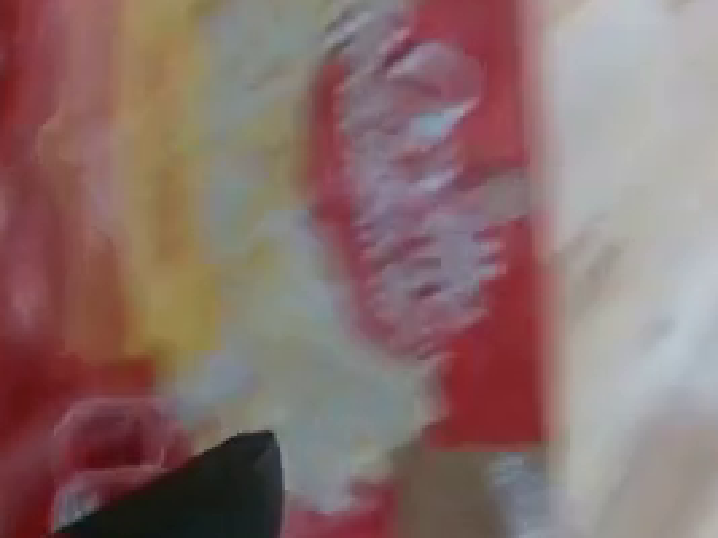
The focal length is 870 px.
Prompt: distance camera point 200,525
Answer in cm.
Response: 8.3

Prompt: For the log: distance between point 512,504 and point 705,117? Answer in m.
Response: 0.161

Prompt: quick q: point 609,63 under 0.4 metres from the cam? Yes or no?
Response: Yes.

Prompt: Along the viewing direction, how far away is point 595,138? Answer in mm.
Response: 239

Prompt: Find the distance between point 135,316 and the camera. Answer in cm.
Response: 14.8

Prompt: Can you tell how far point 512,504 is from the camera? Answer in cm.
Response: 17.2

